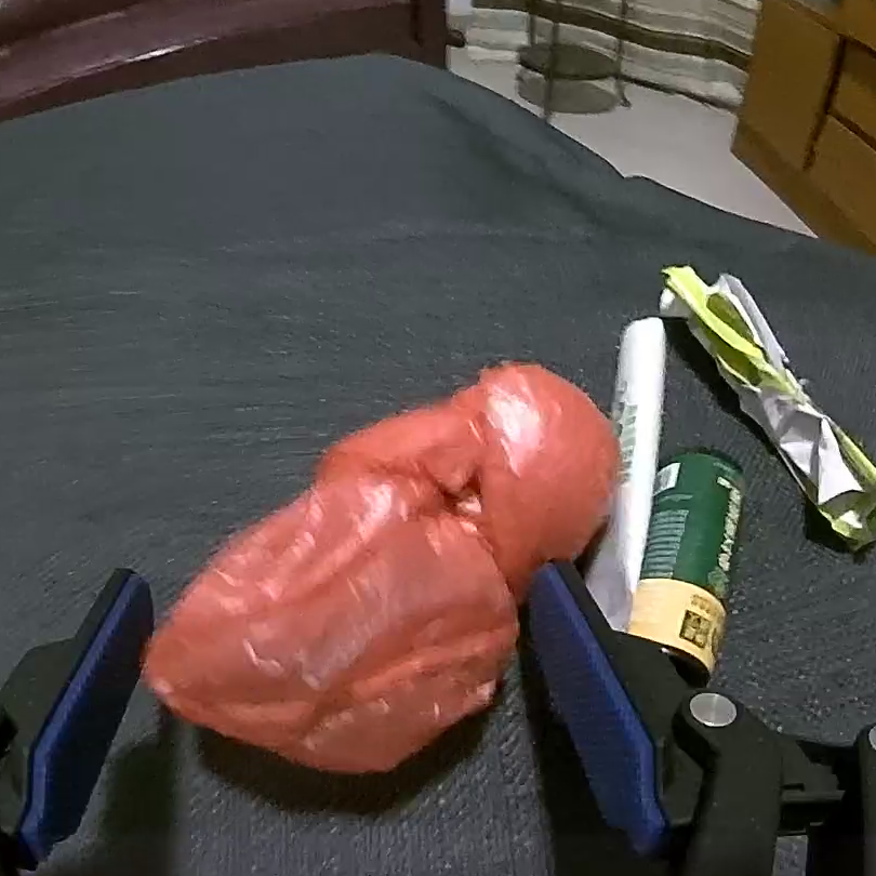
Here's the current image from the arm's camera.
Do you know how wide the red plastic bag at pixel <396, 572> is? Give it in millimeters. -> 49 millimeters
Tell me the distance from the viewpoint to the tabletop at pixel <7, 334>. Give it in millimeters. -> 208 millimeters
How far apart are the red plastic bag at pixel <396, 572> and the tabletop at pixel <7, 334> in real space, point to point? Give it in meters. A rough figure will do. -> 0.17 meters
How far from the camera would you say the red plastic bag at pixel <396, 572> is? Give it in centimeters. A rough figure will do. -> 10 centimeters
